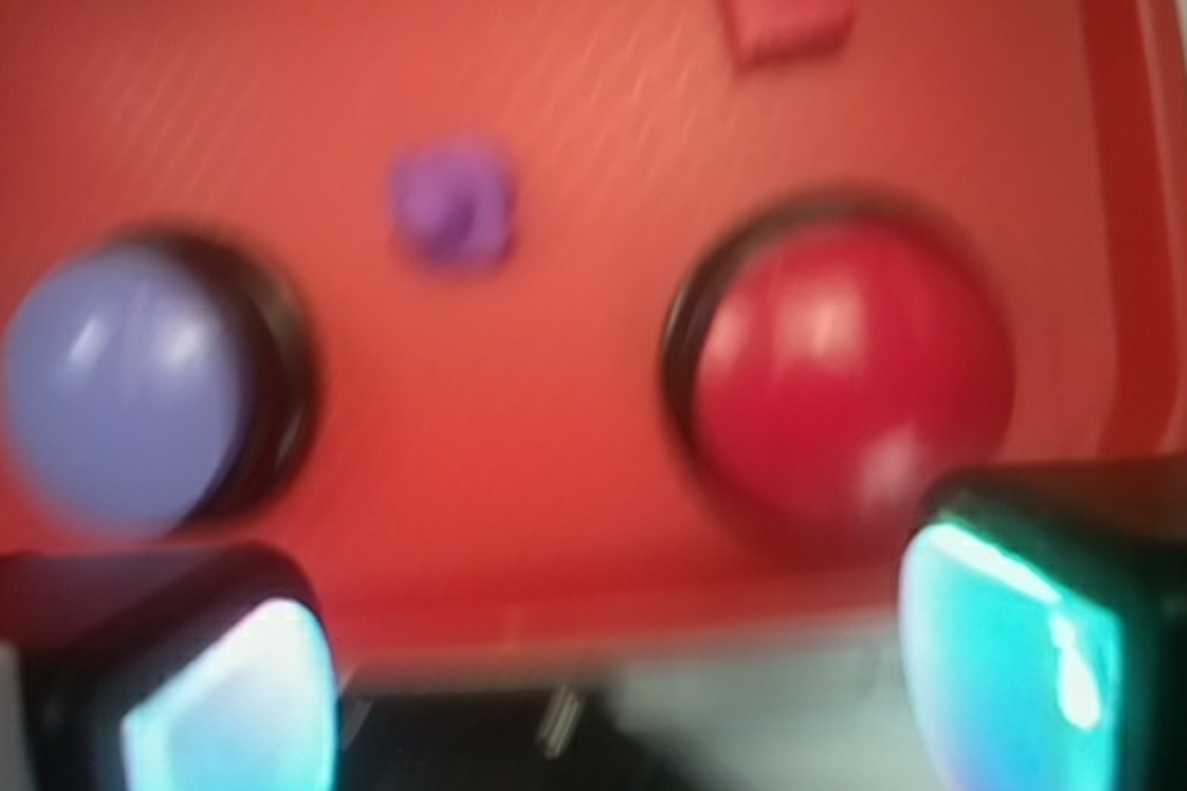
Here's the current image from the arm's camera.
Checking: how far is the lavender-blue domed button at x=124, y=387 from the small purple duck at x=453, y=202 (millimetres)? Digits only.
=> 94
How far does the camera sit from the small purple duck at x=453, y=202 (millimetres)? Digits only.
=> 182
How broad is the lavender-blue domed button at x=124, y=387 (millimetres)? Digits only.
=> 82
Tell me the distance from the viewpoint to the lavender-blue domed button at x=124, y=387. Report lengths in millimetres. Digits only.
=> 181
